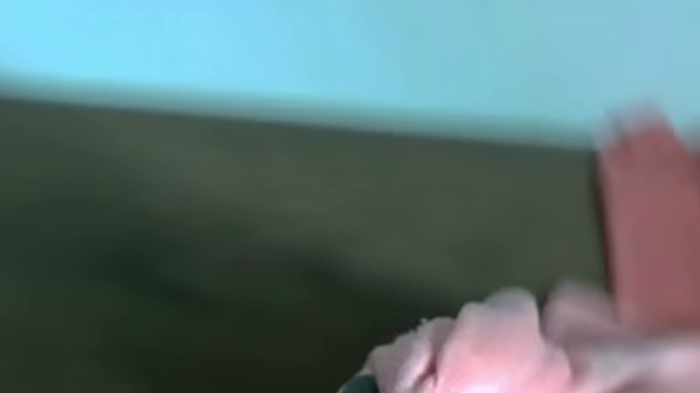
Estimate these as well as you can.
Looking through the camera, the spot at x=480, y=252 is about 440mm away.
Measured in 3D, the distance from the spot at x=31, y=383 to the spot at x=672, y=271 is 407mm.
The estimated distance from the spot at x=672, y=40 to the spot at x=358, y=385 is 434mm.
